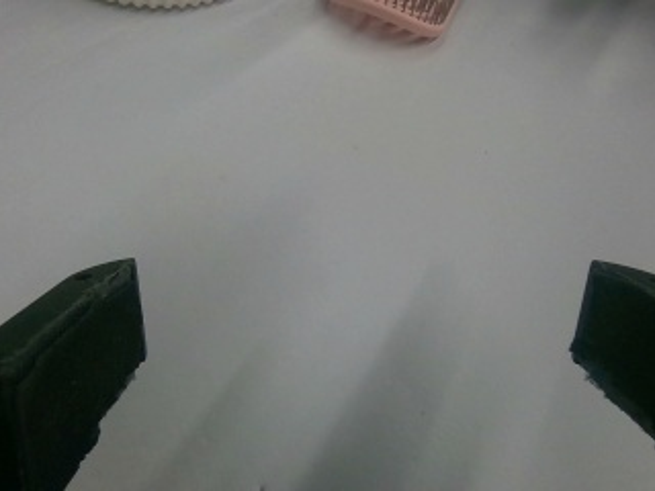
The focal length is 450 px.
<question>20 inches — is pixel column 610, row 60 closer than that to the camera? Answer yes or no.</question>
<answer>Yes.</answer>
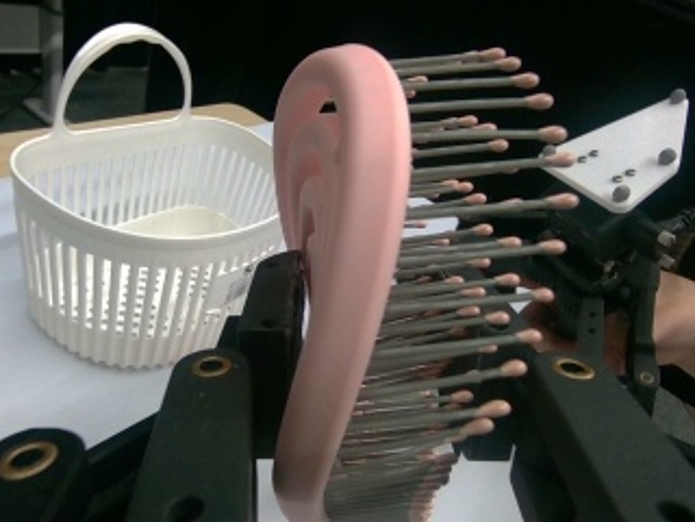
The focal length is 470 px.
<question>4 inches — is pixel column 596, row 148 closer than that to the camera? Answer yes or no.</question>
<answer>No.</answer>
